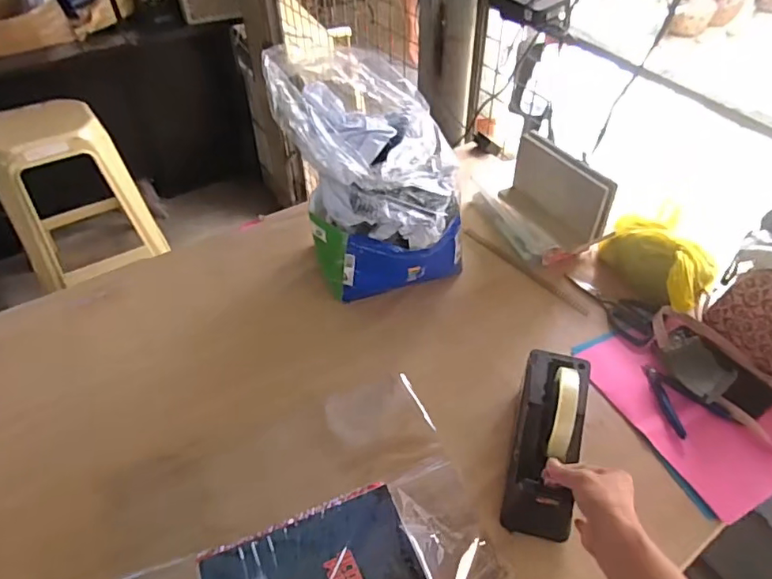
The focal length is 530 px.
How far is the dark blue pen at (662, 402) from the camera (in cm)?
72.5
